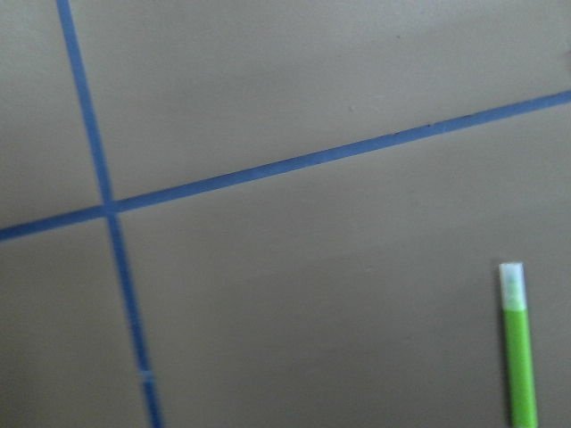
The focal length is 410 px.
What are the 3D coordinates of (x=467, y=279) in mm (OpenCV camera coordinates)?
(148, 52, 338)

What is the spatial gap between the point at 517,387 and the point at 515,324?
51 millimetres

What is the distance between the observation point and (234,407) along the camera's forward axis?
329mm

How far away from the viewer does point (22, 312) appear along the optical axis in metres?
0.326

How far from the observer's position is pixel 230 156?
1.101ft

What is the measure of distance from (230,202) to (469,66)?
0.749ft

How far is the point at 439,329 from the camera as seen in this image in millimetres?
336

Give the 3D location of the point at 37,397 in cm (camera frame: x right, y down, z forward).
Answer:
(-19.5, 14.2, 32.4)

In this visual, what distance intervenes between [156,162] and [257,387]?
0.197m

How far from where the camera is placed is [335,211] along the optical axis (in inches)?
13.26

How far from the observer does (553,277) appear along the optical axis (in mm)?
341

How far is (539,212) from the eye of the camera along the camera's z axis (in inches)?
13.47

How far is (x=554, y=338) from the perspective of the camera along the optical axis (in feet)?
1.112

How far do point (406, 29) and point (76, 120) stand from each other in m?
0.279

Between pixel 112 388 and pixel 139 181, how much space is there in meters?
0.165

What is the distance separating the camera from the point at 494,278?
0.339 m

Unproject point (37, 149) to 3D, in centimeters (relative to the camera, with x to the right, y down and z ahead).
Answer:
(-19.9, -5.4, 33.0)

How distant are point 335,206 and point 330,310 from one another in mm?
84
